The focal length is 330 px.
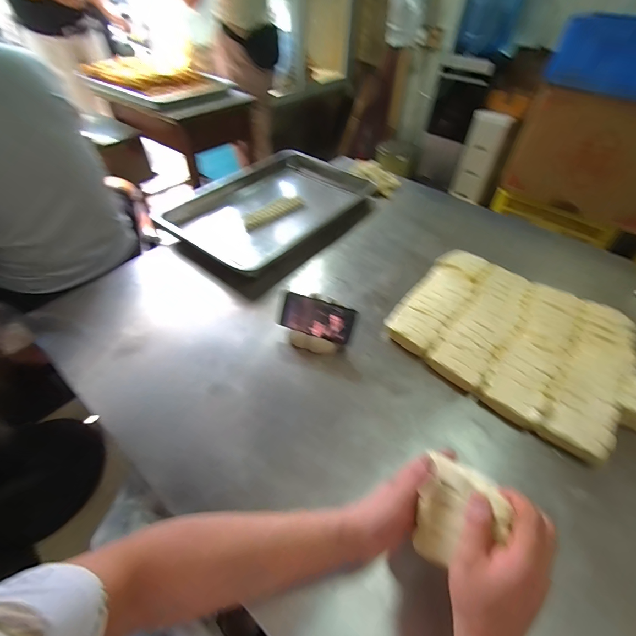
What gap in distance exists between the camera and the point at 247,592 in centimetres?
37.4

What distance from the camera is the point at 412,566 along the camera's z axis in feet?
1.553

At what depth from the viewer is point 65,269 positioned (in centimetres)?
95.1

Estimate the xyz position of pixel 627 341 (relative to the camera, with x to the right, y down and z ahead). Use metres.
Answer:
(0.614, 0.047, 0.647)

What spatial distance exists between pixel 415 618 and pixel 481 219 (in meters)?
1.120

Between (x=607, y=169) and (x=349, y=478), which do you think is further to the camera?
(x=607, y=169)

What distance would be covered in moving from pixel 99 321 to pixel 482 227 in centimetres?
130.6

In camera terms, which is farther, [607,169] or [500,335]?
[607,169]

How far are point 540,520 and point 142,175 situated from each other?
87.27 inches

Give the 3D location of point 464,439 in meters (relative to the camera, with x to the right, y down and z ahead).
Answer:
(0.254, 0.211, 0.565)

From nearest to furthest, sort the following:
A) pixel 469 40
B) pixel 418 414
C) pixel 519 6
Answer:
pixel 418 414, pixel 519 6, pixel 469 40

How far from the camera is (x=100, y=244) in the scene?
1.017 meters

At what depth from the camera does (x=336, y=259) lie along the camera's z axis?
92.9 centimetres

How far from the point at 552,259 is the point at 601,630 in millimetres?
975

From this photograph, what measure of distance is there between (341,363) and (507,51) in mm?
2292

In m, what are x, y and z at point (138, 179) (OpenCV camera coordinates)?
(-1.007, -0.779, 1.828)

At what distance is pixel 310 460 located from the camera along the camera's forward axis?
0.543m

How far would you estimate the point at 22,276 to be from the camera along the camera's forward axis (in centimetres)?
87.5

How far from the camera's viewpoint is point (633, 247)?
164.6cm

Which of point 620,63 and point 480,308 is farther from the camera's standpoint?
point 620,63

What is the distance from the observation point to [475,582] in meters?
0.306

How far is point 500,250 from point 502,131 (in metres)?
1.315

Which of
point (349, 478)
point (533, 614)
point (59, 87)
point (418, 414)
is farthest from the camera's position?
point (59, 87)
